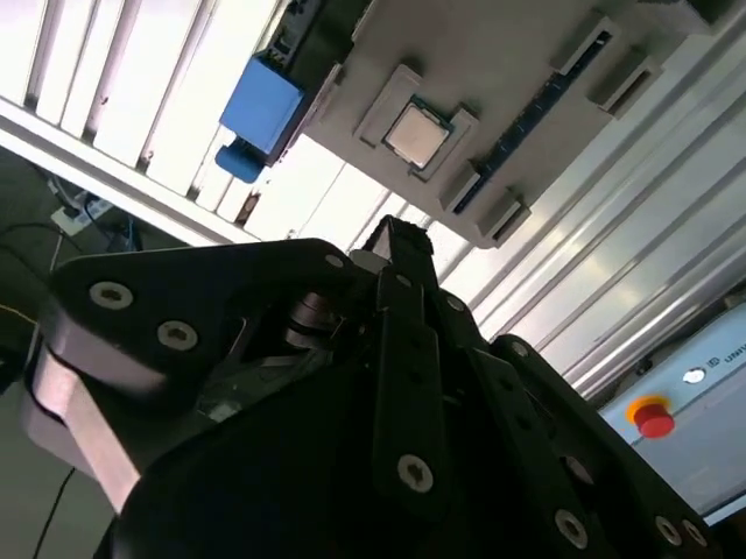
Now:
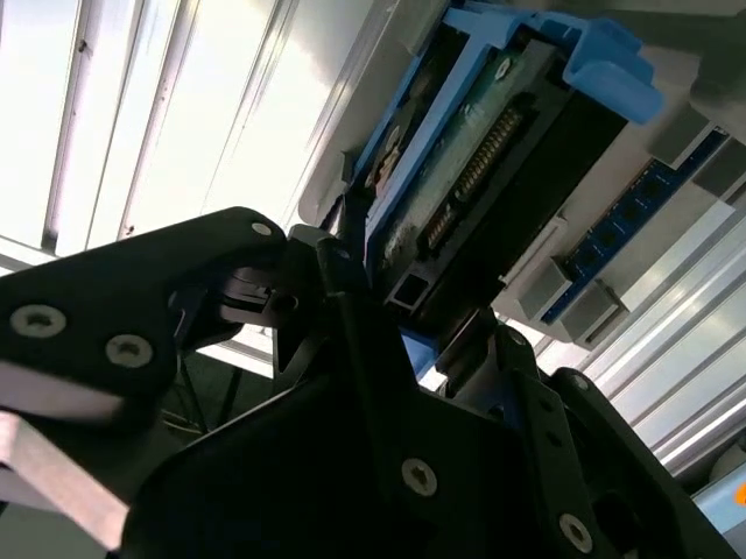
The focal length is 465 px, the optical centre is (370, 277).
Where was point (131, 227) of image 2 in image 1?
[106, 98]
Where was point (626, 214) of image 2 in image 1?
[526, 117]
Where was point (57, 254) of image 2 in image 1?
[38, 115]
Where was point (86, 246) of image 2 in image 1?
[65, 110]
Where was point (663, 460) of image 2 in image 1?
[573, 386]
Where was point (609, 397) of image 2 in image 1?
[523, 313]
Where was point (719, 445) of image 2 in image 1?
[621, 374]
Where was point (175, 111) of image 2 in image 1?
out of view
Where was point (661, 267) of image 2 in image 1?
[566, 183]
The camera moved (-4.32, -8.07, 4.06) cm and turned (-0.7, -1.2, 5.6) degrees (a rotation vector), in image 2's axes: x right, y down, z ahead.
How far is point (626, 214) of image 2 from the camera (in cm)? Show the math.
In image 1: (526, 117)
Lens distortion: small
Corrected for the turn = (526, 117) rotated by (0.7, 1.2, -5.6) degrees = (521, 94)
Shift in y = 94 - 214 = -120 px
Pixels from centre = 94 - 277 = -183 px
Depth = (focal length * move down - pixels from centre * move ahead) / shift = (465 * (-8.07) - (-183) * 4.06) / (-120) = (-3752.55 - (-742.98)) / (-120) = -3009.57 / (-120) = 25.1 cm
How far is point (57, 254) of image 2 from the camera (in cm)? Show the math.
In image 1: (38, 115)
Lens distortion: small
Corrected for the turn = (38, 115) rotated by (0.7, 1.2, -5.6) degrees = (37, 143)
Shift in y = 143 - 254 = -111 px
Pixels from centre = 143 - 277 = -134 px
Depth = (focal length * move down - pixels from centre * move ahead) / shift = (465 * (-8.07) - (-134) * 4.06) / (-111) = (-3752.55 - (-544.04)) / (-111) = -3208.51 / (-111) = 28.9 cm
